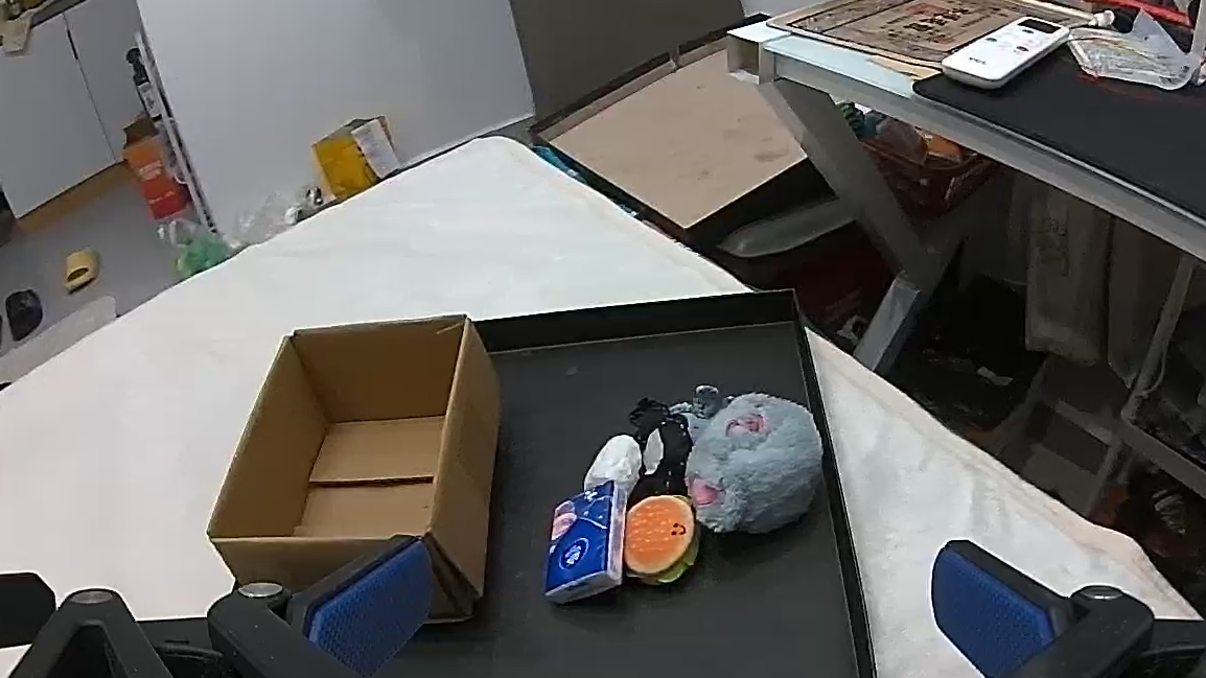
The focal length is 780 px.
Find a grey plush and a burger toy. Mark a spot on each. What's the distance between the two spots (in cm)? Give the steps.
Grey plush: pixel (757, 466), depth ≈ 44.4 cm
Burger toy: pixel (658, 540), depth ≈ 45.0 cm
Offset in the image plane ≈ 7.2 cm
Depth offset = 45.0 − 44.4 = 0.6 cm
Total distance = √(offset in the image plane² + depth offset²) = √(7.2² + 0.6²) = 7.2 cm
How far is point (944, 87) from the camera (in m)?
0.459
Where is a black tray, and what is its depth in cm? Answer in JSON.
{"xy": [762, 669], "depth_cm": 41.2}
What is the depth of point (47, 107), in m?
1.911
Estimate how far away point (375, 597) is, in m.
0.106
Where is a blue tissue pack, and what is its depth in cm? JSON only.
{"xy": [584, 543], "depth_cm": 44.6}
